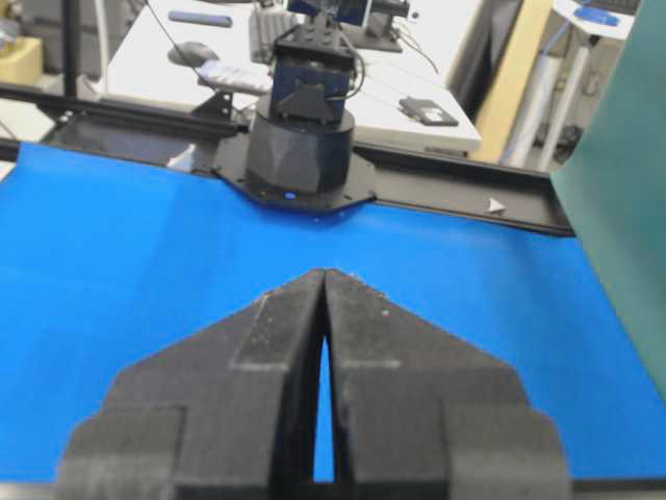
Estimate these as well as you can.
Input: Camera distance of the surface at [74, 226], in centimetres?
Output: Maybe 66.1 centimetres.
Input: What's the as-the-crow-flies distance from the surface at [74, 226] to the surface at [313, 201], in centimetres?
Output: Around 25.9 centimetres, point to point.
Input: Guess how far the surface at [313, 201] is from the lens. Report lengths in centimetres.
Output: Depth: 77.1 centimetres.
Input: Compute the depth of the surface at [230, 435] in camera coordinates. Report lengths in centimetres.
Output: It's roughly 7.8 centimetres from the lens.
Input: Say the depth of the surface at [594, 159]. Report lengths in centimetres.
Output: Approximately 87.1 centimetres.
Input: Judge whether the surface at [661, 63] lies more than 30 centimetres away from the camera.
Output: Yes.
